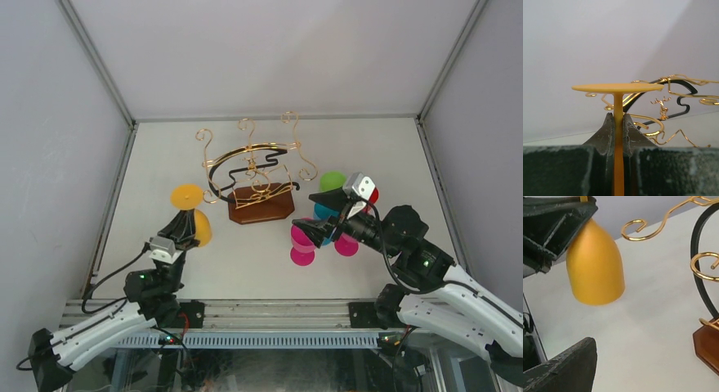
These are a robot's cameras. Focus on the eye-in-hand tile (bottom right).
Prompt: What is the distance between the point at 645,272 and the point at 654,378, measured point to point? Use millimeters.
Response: 285 mm

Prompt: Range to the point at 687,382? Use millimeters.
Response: 474 mm

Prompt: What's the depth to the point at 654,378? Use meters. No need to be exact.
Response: 0.50 m

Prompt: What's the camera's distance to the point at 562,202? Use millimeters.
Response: 351 mm

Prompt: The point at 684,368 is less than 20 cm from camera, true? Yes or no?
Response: No

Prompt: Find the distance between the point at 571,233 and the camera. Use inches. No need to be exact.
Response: 15 in

